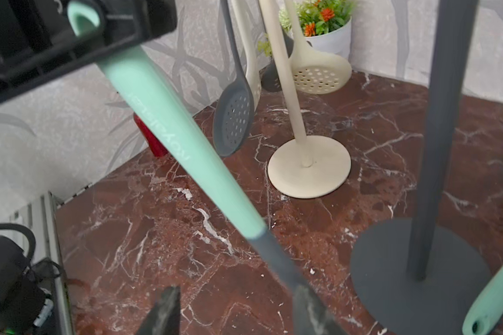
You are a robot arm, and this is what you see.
From the fingertips, the distance to the dark grey rack pole seen at (433, 175) comes to 0.215 m.
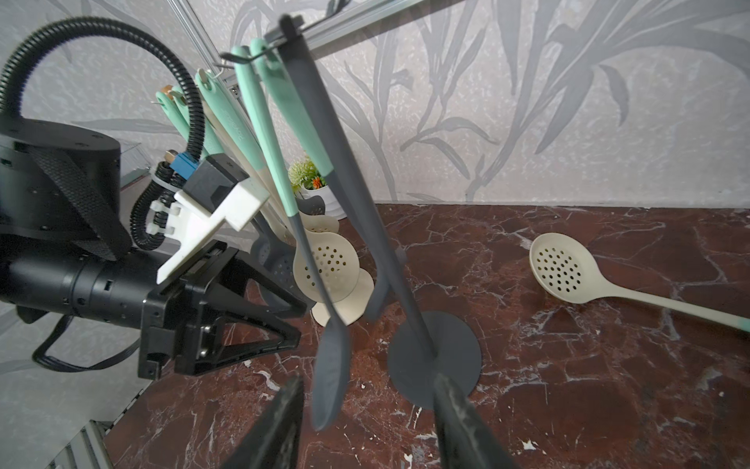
From the fingertips, the distance to the mint-green handle seen at (215, 96) comes to 0.326 m.
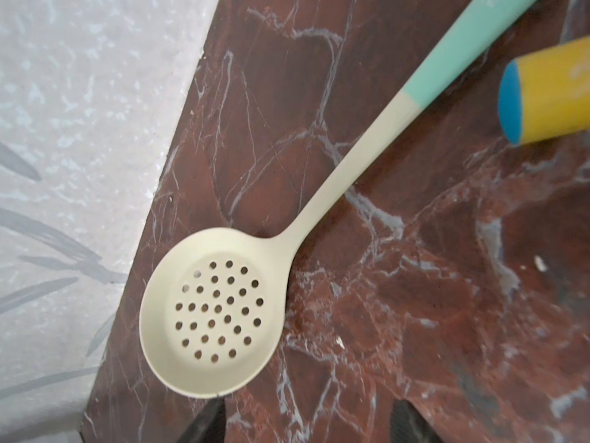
From the fingertips, the distance to the mint-green handle seen at (499, 4) comes to 0.155 m.
